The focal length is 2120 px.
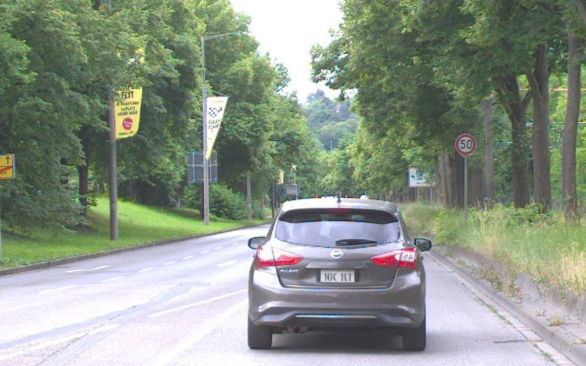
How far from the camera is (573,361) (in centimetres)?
2000

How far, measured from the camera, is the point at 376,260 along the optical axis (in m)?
19.9

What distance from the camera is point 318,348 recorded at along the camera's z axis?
2147 centimetres

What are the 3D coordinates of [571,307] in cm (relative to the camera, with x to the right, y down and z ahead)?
(346, 154, 2621)

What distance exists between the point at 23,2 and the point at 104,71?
10.0m

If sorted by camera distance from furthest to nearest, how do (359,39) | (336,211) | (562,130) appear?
1. (359,39)
2. (562,130)
3. (336,211)

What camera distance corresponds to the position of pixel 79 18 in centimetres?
6516

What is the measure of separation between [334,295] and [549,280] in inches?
453

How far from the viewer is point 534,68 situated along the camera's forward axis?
52102mm

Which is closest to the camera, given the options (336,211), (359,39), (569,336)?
(336,211)

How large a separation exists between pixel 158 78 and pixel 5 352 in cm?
4942

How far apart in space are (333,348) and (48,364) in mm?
3479

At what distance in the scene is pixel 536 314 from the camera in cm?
2712

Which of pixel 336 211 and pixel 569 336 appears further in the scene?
pixel 569 336

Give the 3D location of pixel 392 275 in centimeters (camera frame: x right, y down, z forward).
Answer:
(93, 86, 1991)

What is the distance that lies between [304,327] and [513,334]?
5.24 meters

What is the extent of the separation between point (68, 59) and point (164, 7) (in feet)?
15.0

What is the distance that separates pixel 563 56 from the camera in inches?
2133

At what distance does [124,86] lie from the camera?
70.5 m

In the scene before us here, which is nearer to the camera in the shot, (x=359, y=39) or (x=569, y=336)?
(x=569, y=336)

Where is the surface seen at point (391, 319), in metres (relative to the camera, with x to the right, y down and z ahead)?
(0.92, 1.27, 19.80)

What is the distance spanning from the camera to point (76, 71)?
68294 mm
